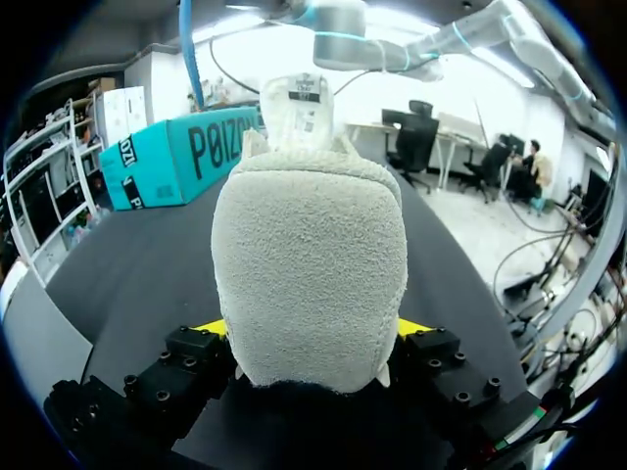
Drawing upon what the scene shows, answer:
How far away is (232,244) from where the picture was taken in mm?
60

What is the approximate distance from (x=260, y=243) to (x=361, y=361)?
0.055 meters

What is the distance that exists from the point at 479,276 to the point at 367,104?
10.133 feet

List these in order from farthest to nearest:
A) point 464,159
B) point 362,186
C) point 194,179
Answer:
point 464,159, point 194,179, point 362,186

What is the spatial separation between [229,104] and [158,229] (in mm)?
2862

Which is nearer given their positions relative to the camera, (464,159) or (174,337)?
(174,337)

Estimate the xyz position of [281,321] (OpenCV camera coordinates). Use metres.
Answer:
(-0.011, 0.026, 0.063)

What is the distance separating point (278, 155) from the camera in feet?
0.197

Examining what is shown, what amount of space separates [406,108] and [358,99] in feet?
2.450

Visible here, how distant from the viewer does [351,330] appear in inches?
2.49

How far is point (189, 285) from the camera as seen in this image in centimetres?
16.4

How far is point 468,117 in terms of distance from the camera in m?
2.303

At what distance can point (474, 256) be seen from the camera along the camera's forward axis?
1.319m

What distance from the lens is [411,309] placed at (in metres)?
0.142

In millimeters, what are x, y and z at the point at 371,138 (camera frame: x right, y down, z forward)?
(867, -1570, 2812)

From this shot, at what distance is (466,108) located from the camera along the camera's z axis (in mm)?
2221

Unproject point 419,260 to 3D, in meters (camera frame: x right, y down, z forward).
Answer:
(0.105, 0.020, 0.188)

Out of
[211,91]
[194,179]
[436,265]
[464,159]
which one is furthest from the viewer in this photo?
[464,159]

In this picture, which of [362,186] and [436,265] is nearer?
[362,186]

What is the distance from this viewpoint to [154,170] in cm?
26.9

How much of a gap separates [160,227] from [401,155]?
227.9cm

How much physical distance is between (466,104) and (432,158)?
127.2cm

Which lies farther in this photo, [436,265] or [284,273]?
[436,265]
